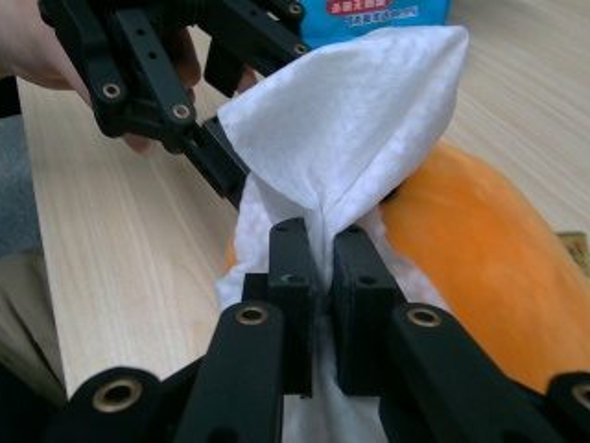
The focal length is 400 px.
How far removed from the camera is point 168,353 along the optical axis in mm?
193

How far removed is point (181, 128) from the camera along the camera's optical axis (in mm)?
130

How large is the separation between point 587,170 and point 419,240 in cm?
22.4

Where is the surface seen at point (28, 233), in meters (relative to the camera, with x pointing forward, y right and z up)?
(1.077, -0.745, -0.033)

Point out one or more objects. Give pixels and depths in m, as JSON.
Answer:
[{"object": "plush toy", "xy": [482, 250], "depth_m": 0.098}, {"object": "wipe", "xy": [345, 119], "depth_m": 0.100}]

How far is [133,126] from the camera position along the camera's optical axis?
13.4cm

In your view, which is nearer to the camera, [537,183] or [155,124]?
[155,124]

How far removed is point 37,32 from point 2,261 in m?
0.25

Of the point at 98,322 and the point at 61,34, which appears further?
the point at 98,322

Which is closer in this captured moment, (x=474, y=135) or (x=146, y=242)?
(x=146, y=242)

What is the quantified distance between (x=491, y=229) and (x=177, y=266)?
6.68 inches

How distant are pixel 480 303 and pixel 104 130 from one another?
0.423ft

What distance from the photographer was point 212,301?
210 mm

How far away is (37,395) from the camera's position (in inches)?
10.39

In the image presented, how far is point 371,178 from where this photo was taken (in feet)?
0.32

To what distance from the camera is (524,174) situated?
0.26 meters

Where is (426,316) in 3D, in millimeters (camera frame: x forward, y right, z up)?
(69, 22, -16)

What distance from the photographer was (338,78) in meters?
0.10
